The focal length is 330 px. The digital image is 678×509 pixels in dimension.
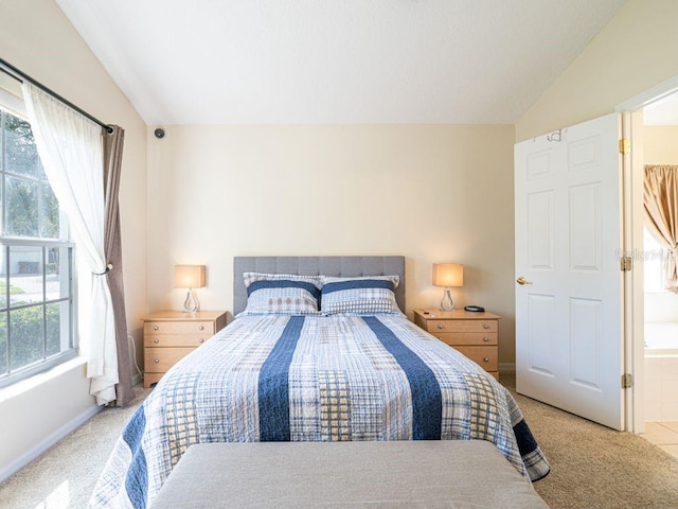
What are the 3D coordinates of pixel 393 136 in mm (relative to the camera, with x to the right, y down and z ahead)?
(550, -1190, 3299)

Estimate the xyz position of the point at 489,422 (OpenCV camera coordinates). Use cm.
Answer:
(58, 64, 126)

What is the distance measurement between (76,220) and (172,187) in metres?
1.17

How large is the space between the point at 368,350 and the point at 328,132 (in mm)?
2369

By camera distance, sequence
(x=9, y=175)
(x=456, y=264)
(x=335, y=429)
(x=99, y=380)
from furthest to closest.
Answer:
(x=456, y=264)
(x=99, y=380)
(x=9, y=175)
(x=335, y=429)

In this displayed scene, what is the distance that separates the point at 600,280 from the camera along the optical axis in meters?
2.26

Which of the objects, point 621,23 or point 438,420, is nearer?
point 438,420

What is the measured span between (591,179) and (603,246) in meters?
0.48

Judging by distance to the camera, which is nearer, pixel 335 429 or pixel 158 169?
pixel 335 429

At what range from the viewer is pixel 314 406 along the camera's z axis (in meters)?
1.24

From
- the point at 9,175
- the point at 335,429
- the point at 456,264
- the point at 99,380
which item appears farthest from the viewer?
the point at 456,264

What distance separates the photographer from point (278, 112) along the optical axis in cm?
311

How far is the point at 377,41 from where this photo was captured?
2.42 meters

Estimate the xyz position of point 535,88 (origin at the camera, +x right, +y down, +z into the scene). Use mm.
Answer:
(1712, -1445, 2854)

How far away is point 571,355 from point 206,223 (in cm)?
332

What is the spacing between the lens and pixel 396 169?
10.8 ft

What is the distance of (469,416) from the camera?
1252 mm

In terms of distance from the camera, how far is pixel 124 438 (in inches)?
52.9

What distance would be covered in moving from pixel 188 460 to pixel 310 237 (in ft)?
7.85

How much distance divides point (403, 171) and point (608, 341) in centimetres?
215

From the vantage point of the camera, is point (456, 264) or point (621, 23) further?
point (456, 264)

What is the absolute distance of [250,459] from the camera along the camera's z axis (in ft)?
3.44

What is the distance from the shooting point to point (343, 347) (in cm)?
174
